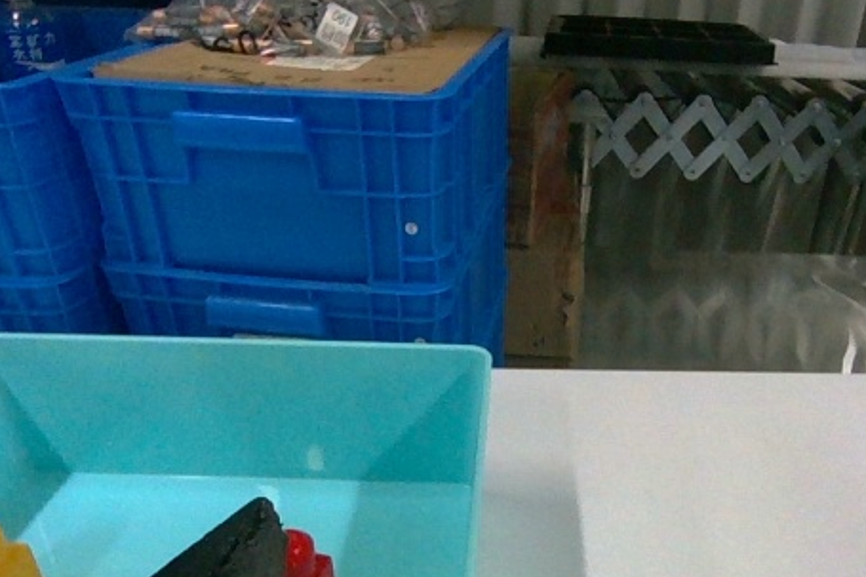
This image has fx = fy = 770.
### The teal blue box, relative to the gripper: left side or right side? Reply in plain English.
It's left for the teal blue box.

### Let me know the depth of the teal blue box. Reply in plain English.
466 millimeters, roughly.

